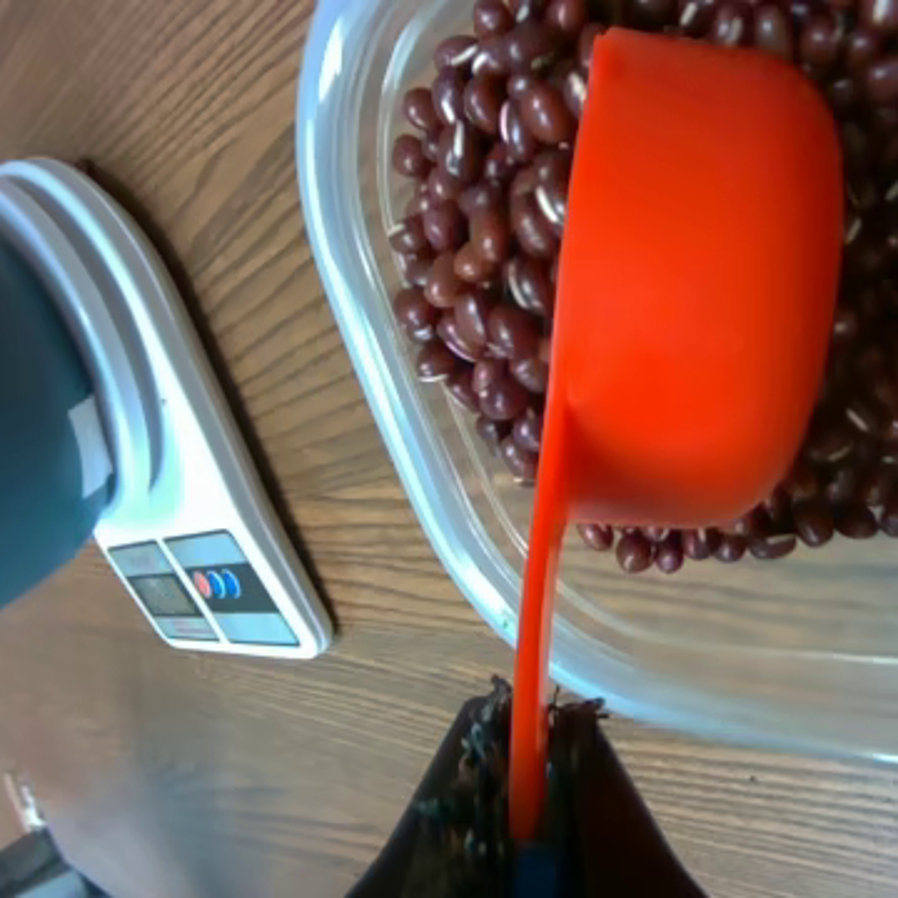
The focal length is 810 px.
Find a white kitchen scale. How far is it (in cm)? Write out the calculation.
Position in the image: (190, 535)
Edges: (19, 160), (247, 653)
Apparent span = √((247 − 19)² + (653 − 160)²) = 543 px
Real span ≈ 21.3 cm
Depth = focal length × real span ÷ apparent span = 810 × 21.3 ÷ 543 = 31.8 cm
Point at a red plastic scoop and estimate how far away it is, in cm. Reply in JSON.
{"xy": [699, 258], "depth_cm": 8.8}
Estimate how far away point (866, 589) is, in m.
0.17
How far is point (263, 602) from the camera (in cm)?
31.7
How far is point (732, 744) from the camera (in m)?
0.21
